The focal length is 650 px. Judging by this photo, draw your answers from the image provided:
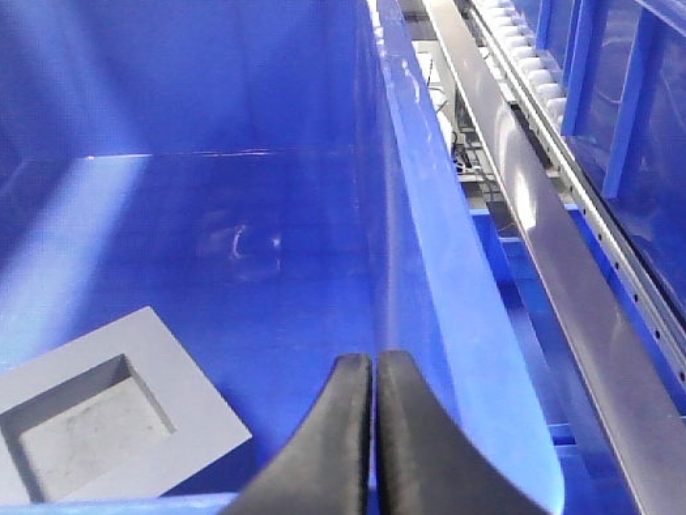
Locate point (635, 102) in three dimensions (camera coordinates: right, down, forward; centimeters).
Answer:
(20.0, -10.6, 43.6)

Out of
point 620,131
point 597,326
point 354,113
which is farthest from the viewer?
point 354,113

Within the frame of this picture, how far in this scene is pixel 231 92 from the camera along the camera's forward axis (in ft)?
1.78

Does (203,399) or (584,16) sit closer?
(203,399)

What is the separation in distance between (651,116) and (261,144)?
314 mm

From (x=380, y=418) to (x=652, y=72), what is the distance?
1.300ft

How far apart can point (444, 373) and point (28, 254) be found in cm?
40.5

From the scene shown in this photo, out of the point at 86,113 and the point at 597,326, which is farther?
the point at 86,113

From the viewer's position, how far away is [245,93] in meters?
0.54

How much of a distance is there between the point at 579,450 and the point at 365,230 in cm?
20.4

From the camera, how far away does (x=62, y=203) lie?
1.712 ft

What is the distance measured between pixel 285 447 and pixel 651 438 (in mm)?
257

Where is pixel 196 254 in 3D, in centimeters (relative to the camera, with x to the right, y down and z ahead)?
(-10.3, -0.2, 46.2)

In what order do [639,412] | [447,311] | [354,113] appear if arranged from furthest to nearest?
[354,113] → [639,412] → [447,311]

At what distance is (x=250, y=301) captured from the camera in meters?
0.42

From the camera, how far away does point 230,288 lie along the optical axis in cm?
43.0

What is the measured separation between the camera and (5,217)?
20.00 inches

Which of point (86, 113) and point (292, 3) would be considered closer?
point (292, 3)

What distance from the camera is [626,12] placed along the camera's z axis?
0.44 metres

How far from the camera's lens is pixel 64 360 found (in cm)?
27.9

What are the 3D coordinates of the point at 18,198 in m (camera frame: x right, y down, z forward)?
(-0.257, -0.048, 0.529)

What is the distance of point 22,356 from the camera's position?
1.271ft

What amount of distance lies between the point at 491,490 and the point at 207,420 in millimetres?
193
